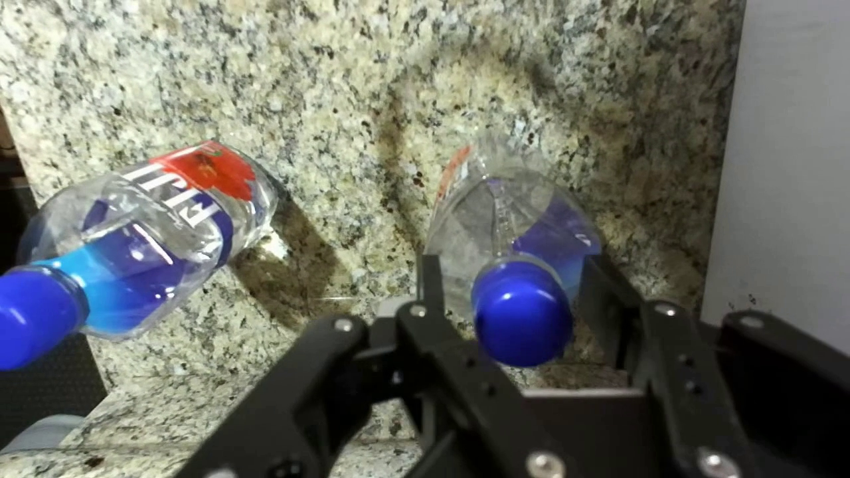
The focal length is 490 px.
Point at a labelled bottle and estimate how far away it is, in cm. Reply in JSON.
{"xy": [137, 231], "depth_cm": 20.3}
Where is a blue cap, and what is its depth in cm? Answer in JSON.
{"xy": [42, 313], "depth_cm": 16.5}
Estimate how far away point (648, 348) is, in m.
0.115
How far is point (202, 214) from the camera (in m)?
0.236
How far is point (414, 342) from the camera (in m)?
0.108
